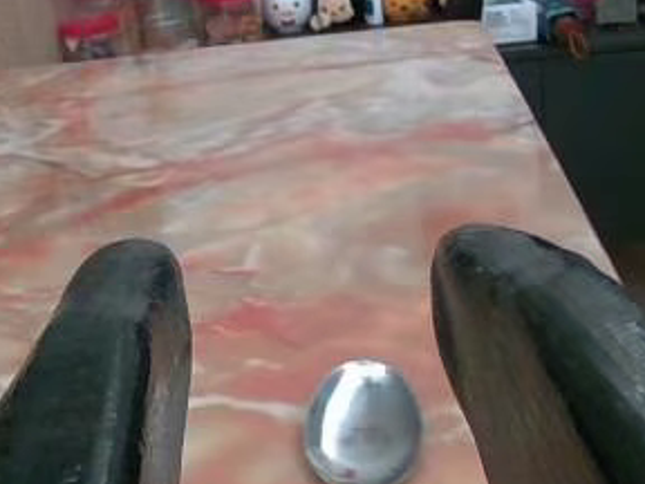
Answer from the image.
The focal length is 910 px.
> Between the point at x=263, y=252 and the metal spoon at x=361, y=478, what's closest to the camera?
The metal spoon at x=361, y=478
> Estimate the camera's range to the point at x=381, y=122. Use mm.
679 millimeters
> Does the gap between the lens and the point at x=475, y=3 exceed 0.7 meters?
Yes
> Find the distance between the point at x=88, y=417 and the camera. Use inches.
2.6 inches
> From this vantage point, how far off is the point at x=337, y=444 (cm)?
31.5 centimeters
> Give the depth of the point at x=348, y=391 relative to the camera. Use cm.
33.2 centimeters
